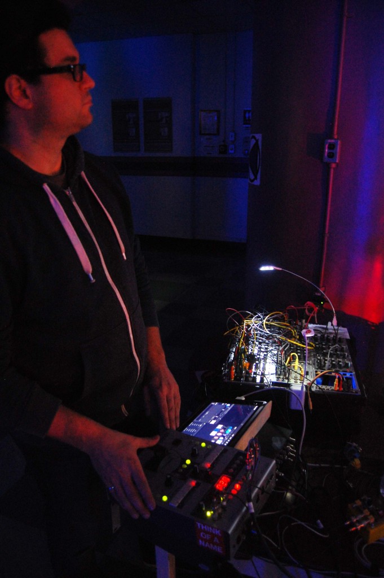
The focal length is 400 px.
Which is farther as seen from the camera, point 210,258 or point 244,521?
point 210,258

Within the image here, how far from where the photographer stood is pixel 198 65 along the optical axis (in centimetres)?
553

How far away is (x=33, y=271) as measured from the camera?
0.85 meters

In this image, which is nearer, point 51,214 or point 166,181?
point 51,214

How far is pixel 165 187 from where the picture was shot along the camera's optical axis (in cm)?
624

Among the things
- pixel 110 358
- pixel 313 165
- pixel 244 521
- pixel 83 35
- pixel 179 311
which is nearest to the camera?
pixel 244 521

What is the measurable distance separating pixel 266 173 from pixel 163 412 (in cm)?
180

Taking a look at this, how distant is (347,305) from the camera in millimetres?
2482

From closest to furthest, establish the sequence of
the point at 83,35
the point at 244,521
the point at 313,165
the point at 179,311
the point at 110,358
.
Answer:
the point at 244,521 → the point at 110,358 → the point at 313,165 → the point at 179,311 → the point at 83,35

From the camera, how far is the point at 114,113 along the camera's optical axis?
6.19m

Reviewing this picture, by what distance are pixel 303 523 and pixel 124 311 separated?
2.35 feet

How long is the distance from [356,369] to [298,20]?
1798 mm

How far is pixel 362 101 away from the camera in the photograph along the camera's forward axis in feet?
6.88

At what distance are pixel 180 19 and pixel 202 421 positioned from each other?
5068 millimetres

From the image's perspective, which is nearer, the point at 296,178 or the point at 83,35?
the point at 296,178

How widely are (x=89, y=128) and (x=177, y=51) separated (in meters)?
1.91

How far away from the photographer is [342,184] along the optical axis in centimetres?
224

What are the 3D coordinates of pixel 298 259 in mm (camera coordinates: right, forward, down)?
(663, 2502, -182)

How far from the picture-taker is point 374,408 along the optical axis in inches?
85.5

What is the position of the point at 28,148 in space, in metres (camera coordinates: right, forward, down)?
(-0.38, 0.92, -0.32)

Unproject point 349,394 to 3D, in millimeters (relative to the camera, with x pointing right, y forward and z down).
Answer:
(578, 1471, 387)

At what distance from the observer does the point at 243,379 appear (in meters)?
1.55

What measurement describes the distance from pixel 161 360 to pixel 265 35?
6.64 feet
